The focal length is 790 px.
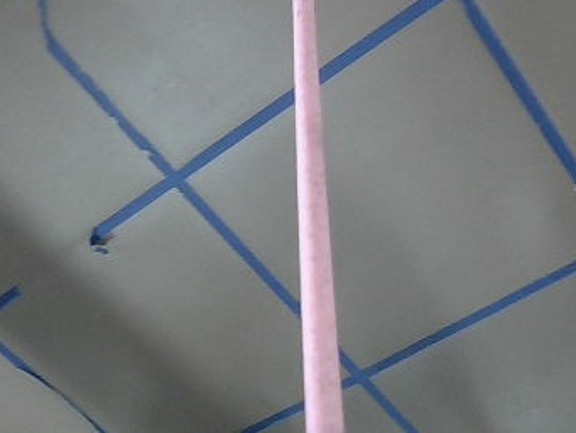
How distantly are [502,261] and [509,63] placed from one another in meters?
0.17

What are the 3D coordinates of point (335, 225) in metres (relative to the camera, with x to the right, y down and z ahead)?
(0.037, 0.007, 0.612)

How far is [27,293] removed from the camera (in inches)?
25.73

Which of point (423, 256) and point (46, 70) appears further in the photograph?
point (423, 256)

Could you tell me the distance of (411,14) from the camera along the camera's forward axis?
0.52m

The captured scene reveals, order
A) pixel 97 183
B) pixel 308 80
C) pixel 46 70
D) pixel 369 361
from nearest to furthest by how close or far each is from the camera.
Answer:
pixel 308 80, pixel 46 70, pixel 97 183, pixel 369 361

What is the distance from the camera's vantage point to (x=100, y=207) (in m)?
0.61

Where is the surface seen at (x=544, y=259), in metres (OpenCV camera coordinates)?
(0.202, 0.034, 0.623)

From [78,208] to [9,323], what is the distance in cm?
14.0

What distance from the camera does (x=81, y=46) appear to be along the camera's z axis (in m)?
0.54

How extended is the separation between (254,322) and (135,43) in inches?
10.05

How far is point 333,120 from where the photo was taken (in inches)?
22.22

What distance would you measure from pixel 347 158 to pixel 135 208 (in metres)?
0.17

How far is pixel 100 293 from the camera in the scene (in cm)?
65.1

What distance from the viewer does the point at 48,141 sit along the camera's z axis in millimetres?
578

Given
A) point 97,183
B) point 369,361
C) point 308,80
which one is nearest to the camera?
point 308,80

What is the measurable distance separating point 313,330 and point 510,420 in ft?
1.95

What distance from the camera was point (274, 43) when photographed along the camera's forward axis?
0.54m

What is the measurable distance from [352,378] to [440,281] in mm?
125

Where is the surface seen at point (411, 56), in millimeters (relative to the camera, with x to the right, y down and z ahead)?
(84, -109, 538)

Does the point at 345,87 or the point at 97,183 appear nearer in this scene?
the point at 345,87

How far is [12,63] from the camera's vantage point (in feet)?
1.79

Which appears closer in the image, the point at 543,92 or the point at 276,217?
the point at 543,92
